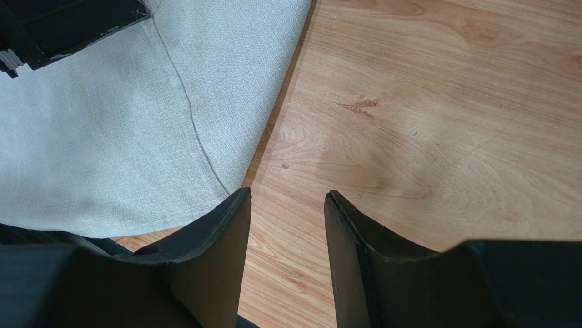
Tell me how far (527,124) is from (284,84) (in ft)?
0.482

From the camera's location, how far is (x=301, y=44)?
0.644 ft

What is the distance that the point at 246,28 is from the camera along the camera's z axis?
0.207 m

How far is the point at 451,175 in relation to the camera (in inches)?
7.11

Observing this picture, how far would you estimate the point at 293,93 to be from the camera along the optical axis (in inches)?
8.05

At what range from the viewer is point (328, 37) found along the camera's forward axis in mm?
190

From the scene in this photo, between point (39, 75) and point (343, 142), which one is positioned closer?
point (343, 142)

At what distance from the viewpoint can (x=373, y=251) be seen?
0.071 metres

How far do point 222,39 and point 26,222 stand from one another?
0.321 meters

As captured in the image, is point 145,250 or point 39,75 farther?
point 39,75

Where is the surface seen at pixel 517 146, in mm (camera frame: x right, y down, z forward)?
(132, -9, 166)

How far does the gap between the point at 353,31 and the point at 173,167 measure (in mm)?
178

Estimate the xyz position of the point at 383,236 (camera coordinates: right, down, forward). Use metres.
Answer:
(0.028, 0.021, 0.086)

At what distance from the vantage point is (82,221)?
0.305m

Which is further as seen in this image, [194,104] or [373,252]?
[194,104]

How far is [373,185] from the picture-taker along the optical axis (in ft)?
0.649

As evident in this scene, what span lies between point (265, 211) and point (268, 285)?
0.211 ft

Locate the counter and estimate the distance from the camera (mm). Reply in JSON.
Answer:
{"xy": [444, 103], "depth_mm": 175}
